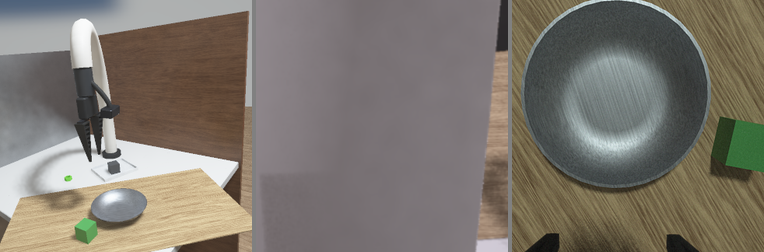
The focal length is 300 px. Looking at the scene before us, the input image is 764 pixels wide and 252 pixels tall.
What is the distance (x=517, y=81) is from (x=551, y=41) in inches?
2.29

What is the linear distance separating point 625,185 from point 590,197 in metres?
0.053

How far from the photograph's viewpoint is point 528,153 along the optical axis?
0.299 m

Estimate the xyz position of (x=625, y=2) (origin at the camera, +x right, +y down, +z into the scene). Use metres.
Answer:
(-0.011, -0.107, 0.260)

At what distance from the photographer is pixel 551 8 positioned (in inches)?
11.22

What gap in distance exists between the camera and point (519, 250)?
0.310 m

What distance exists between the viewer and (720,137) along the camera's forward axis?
29.7cm

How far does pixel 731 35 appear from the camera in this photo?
301 mm

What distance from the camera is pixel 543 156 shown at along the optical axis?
30.1 cm

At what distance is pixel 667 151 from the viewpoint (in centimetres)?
28.9

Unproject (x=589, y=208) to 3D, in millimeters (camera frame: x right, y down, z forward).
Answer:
(-51, 86, 311)

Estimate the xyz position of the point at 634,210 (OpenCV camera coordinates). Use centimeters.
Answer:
(-0.4, 8.8, 31.4)

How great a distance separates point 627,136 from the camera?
30.1 cm

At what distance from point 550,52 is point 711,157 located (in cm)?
18.9

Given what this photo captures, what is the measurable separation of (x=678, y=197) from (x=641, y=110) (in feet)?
0.322

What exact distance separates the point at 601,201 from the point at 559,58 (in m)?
0.150

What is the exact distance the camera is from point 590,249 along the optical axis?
1.036 ft
